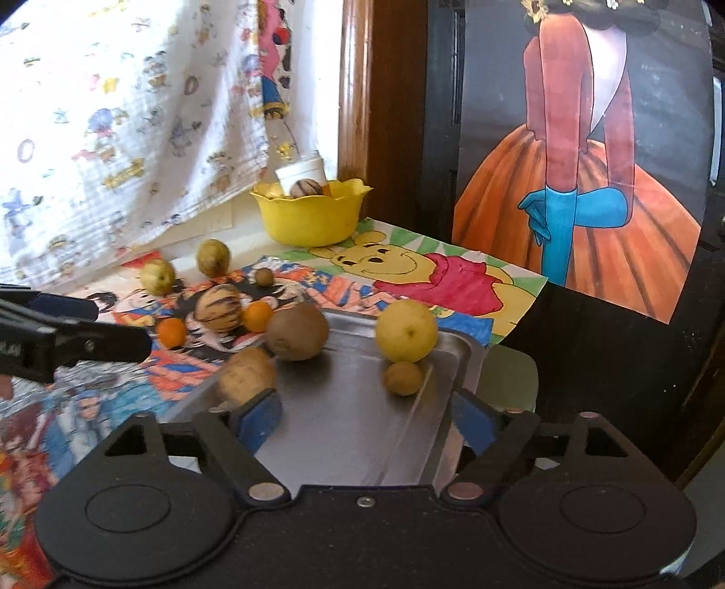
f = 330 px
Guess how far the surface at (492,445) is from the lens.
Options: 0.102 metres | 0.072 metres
0.072 metres
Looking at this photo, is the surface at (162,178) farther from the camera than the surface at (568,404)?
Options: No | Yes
No
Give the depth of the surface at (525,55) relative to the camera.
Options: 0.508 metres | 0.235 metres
0.508 metres
